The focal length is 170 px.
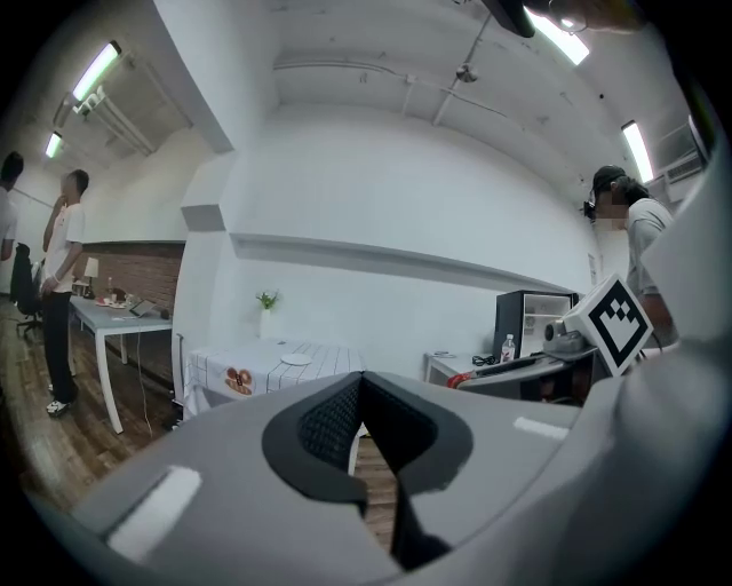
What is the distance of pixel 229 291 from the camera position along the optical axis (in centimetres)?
106.0

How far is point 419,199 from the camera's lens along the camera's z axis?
118.3 cm

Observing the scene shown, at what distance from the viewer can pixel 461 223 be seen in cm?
121.4

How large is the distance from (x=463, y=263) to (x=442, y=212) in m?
0.43

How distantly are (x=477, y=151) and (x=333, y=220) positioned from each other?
1800 millimetres

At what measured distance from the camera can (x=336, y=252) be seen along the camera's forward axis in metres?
1.21

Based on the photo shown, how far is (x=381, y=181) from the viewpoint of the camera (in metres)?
1.16

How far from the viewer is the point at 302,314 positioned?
115.3 centimetres

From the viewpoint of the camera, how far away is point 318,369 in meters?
0.70

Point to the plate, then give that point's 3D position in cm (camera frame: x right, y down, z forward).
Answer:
(295, 361), at (-31.6, 32.2, 73.2)

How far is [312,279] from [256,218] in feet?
1.92

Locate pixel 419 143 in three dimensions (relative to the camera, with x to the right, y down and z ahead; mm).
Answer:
(502, -1355, 1257)

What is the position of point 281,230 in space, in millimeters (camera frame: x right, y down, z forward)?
(-537, -396, 1030)

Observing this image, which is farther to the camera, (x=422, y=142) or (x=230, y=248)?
(x=422, y=142)

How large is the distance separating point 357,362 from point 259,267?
0.95m

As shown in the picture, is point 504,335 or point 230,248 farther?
point 230,248

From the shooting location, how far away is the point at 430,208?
1.19m

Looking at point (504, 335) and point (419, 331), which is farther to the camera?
point (419, 331)
